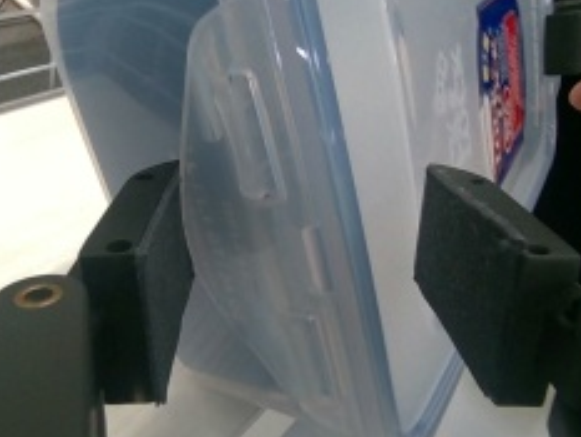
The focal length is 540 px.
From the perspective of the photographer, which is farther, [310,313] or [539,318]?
[310,313]

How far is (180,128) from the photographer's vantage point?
136 millimetres

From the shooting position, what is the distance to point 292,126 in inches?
4.11

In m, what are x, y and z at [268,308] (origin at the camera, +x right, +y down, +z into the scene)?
(-0.006, 0.023, 0.141)

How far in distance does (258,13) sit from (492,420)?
16.83 inches

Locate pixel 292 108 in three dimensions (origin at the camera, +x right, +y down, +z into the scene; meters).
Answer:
(0.000, -0.021, 0.103)

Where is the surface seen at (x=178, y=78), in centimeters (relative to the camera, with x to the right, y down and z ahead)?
(-2.7, -3.3, 12.8)

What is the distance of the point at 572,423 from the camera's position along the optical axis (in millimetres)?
75

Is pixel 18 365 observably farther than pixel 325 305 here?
No

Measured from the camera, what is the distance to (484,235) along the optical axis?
9.1 cm

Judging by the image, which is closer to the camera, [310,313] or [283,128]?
[283,128]

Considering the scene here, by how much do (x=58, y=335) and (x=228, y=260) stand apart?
0.08 m

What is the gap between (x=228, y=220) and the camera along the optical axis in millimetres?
131

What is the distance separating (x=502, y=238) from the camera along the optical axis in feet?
0.28

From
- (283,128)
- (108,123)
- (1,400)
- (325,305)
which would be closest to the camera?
(1,400)

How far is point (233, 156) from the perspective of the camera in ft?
0.39

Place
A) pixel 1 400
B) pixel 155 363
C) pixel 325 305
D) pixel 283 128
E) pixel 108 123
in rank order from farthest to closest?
pixel 108 123
pixel 325 305
pixel 283 128
pixel 155 363
pixel 1 400

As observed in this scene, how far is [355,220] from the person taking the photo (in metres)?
0.12

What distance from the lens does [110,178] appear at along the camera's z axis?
17.1cm

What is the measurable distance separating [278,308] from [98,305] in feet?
0.21
